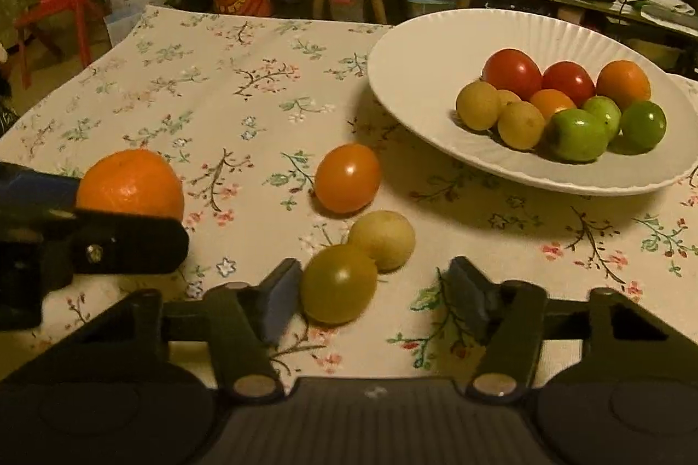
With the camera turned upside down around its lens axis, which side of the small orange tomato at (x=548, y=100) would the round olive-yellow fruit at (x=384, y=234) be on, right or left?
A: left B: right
B
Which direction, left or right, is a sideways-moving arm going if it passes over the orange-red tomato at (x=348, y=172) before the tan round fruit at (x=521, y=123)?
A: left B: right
B
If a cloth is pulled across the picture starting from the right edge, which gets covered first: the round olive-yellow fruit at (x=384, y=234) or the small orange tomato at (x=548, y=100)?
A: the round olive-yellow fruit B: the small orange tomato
B
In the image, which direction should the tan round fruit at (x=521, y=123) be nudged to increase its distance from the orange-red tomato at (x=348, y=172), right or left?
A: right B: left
A
